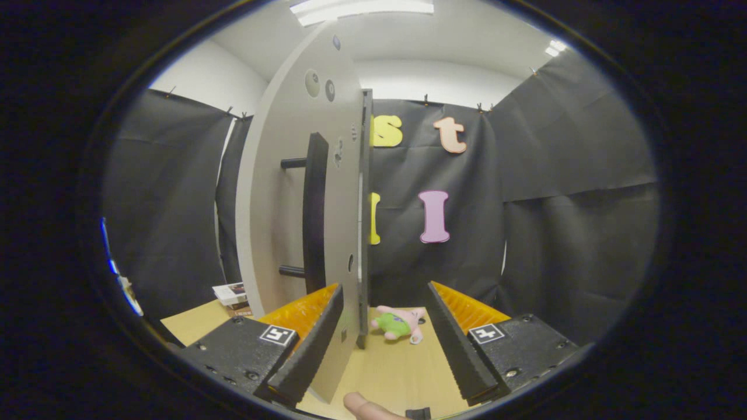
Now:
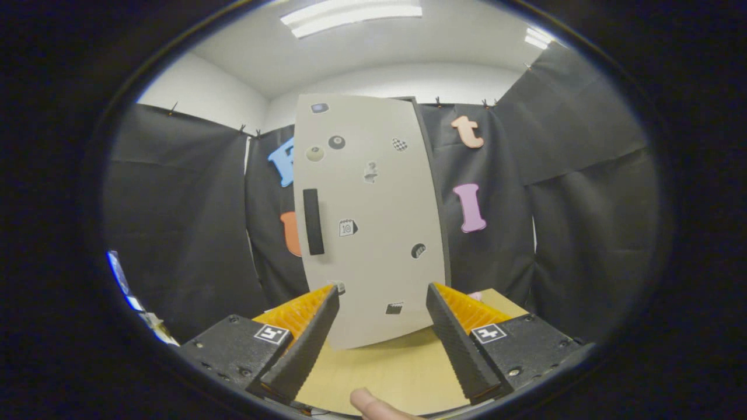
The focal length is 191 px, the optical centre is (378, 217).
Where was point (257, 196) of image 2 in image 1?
[230, 177]
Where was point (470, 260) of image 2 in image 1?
[423, 272]
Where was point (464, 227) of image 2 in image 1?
[424, 237]
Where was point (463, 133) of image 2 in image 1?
[445, 135]
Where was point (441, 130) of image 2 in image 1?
[421, 129]
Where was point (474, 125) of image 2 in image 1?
[459, 128]
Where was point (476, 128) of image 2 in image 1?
[461, 131]
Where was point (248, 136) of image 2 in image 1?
[234, 118]
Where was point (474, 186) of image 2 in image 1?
[443, 195]
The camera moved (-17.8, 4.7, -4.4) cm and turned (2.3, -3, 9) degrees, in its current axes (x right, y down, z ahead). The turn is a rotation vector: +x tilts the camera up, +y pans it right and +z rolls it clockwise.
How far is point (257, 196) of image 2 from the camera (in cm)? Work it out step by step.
In image 1: (230, 177)
Lens distortion: too large to triangulate
Estimated depth ≈ 109.2 cm
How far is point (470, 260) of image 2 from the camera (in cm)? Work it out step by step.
In image 1: (423, 272)
Lens distortion: too large to triangulate
Estimated depth ≈ 96.6 cm
